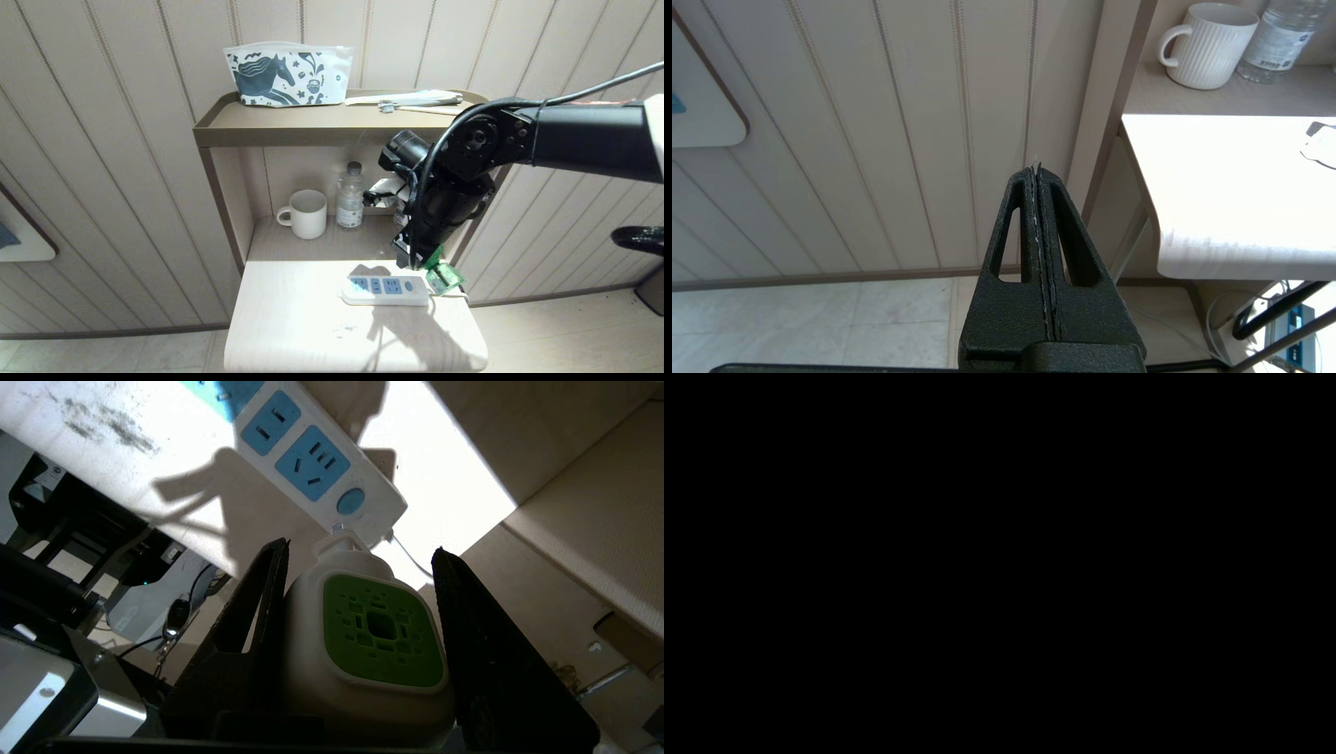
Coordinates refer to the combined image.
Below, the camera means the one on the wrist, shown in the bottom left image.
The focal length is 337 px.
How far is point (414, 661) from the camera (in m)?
0.083
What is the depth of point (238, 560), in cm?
26.6
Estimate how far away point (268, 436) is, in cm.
19.1
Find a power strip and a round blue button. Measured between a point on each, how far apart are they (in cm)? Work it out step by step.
Power strip: at (332, 479), depth ≈ 20.9 cm
Round blue button: at (350, 501), depth ≈ 21.9 cm
Offset across the image ≈ 1.7 cm
Depth offset = 21.9 - 20.9 = 1.0 cm
Distance = sqrt(offset across the image^2 + depth offset^2) = sqrt(1.7^2 + 1.0^2) = 2.0 cm
